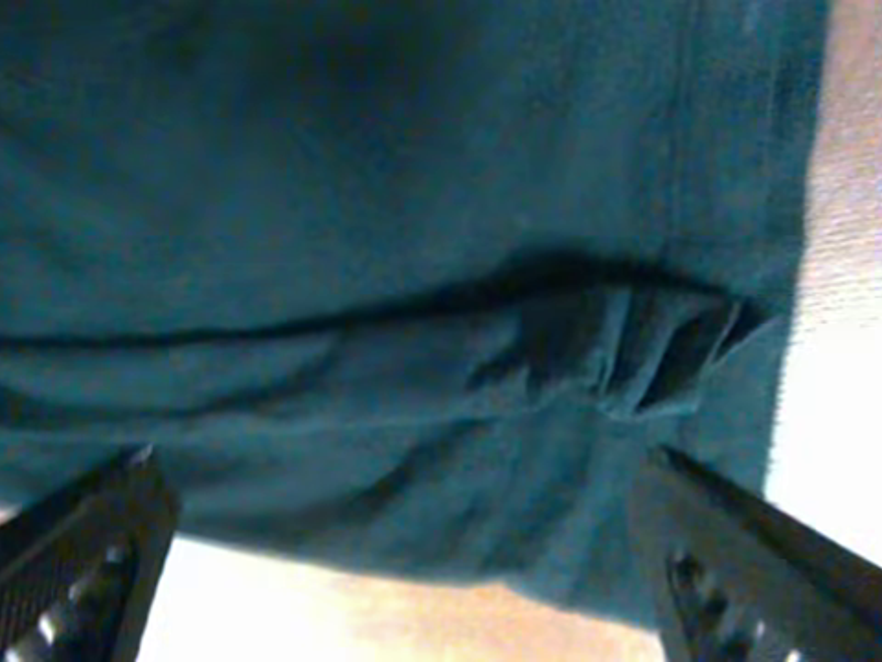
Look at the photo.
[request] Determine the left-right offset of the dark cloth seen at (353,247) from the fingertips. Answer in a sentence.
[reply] The lateral move that lines the hand up with the dark cloth seen at (353,247) is 16 mm left.
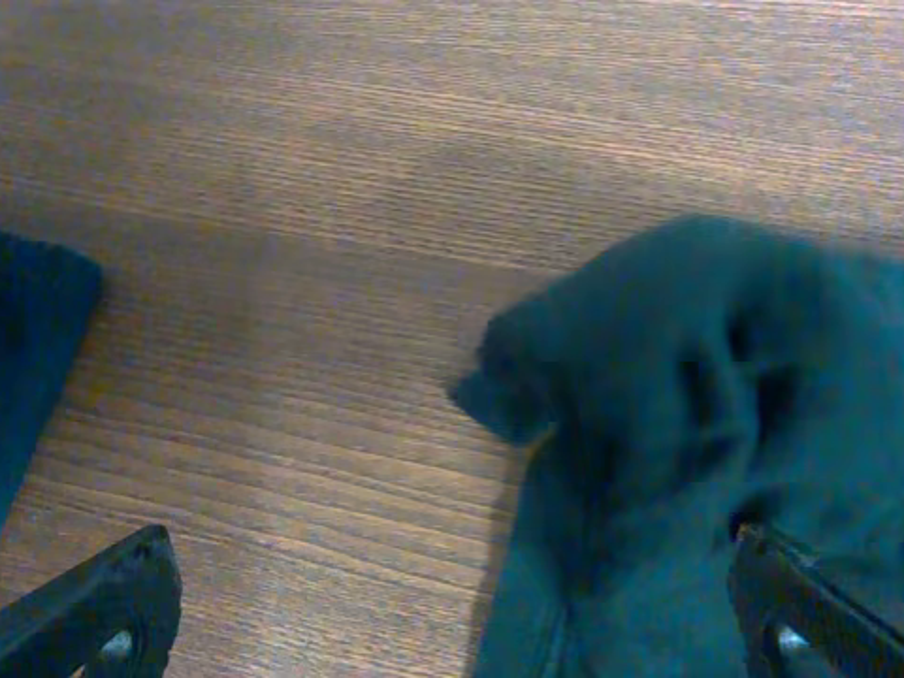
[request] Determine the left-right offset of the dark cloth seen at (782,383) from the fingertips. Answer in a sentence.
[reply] The lateral move that lines the hand up with the dark cloth seen at (782,383) is 97 mm right.
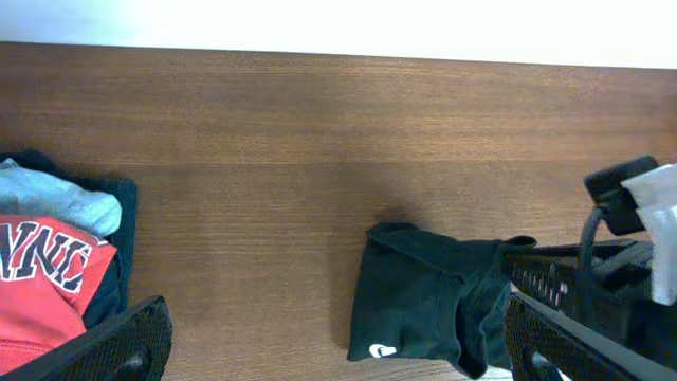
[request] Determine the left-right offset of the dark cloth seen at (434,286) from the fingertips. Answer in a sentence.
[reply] The lateral move that lines the hand up with the dark cloth seen at (434,286) is 96 mm right.
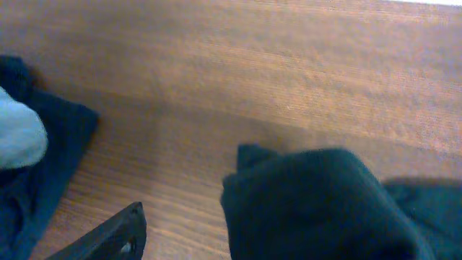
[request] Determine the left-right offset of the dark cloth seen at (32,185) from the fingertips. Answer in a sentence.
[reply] The lateral move that lines the hand up with the dark cloth seen at (32,185) is 137 mm left.
